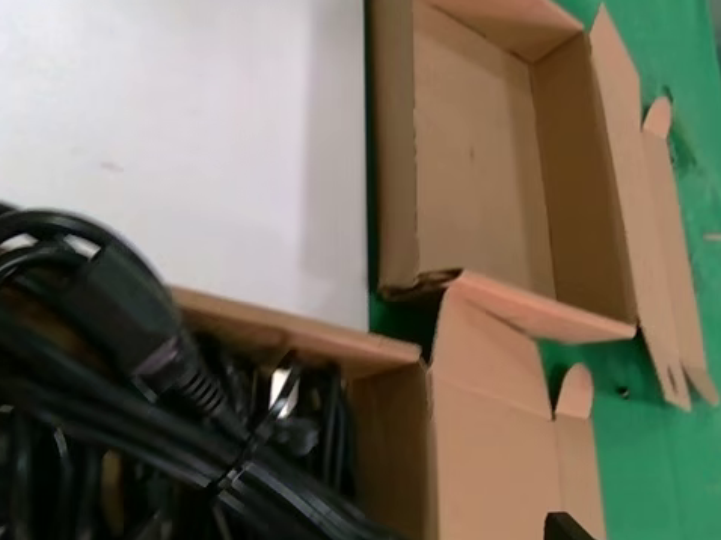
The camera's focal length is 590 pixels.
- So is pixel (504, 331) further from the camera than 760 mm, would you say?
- no
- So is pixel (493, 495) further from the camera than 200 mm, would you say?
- yes
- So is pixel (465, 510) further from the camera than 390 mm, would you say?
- no
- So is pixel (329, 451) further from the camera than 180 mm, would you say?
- yes
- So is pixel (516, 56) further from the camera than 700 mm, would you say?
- no
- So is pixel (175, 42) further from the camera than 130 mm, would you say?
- yes
